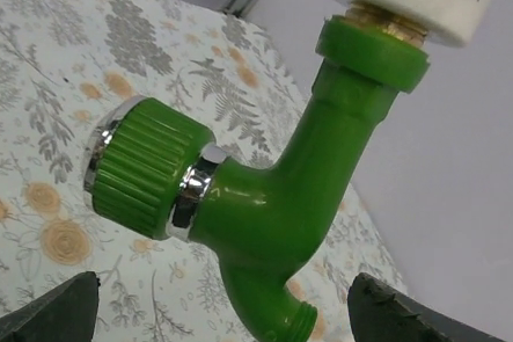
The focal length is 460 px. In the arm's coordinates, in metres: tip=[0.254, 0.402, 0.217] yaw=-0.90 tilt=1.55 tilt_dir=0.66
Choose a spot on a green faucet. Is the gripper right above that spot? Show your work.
Green faucet: at (265, 201)
Spot straight below the gripper: (222, 284)
Error right in the image ≈ -0.014 m (as if seen from straight overhead; perspective puts the point's pixel right of the landing spot)
Error up in the image ≈ 0.002 m
Image right, in the arm's axes = (cos(yaw), sin(yaw)) = (cos(-0.90), sin(-0.90)) = (0.622, -0.783)
Image up, in the arm's axes = (-sin(yaw), cos(yaw)) = (0.783, 0.622)
Move = error right * image right + error up * image up = -0.014 * (0.622, -0.783) + 0.002 * (0.783, 0.622) = (-0.007, 0.012) m
Target = tip + move = (0.254, 0.402) + (-0.007, 0.012) = (0.247, 0.414) m
Distance to move = sqrt((-0.007)^2 + 0.012^2) = 0.014 m
Lined up (within 0.02 m)? 0.014 < 0.02, so yes
